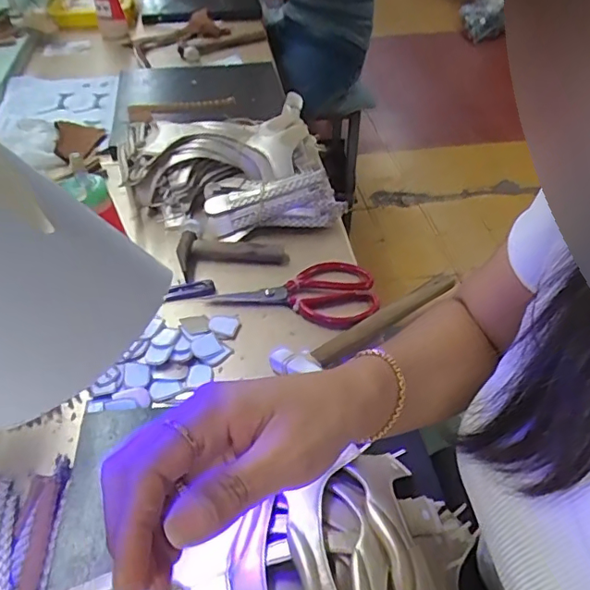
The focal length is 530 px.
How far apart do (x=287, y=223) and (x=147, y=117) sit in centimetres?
29.3

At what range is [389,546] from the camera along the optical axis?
34.4cm

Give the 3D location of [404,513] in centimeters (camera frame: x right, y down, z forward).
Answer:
(8.0, 15.9, 38.4)

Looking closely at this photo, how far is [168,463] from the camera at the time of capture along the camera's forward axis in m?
0.207

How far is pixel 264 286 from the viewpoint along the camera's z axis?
61.9 centimetres

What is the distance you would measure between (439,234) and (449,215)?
0.361 ft

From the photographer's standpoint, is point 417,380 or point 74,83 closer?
point 417,380

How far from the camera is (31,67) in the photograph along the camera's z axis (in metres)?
1.165

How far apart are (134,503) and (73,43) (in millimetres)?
1188

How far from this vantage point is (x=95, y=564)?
1.276ft

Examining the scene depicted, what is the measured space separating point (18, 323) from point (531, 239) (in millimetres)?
282

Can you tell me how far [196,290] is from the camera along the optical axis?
0.621m

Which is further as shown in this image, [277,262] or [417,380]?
[277,262]

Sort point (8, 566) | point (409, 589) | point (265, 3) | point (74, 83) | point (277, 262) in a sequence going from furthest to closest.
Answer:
1. point (265, 3)
2. point (74, 83)
3. point (277, 262)
4. point (8, 566)
5. point (409, 589)

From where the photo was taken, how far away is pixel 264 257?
66.3 cm

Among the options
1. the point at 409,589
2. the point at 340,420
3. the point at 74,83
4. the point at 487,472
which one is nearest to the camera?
the point at 340,420

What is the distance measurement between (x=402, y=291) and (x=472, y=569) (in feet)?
4.235

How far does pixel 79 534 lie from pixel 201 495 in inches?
10.64

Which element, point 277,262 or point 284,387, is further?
point 277,262

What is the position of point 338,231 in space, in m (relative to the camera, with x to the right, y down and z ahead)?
(0.057, -0.084, 0.699)

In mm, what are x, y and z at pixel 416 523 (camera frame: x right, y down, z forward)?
(88, 165, 380)

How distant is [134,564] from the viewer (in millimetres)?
189

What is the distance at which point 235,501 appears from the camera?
20.0 cm
